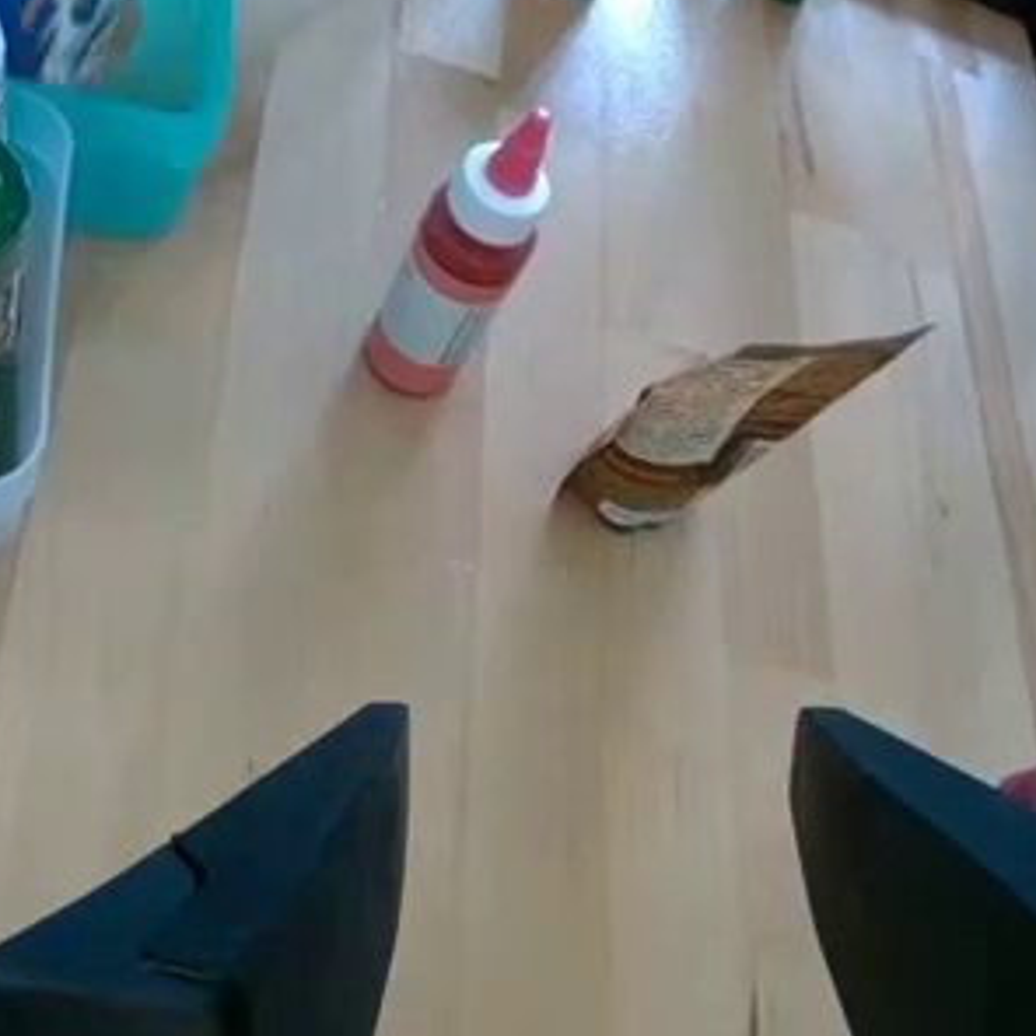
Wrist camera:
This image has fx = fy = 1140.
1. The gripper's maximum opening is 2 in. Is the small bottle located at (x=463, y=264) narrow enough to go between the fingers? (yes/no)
yes
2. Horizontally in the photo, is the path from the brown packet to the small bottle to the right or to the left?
left
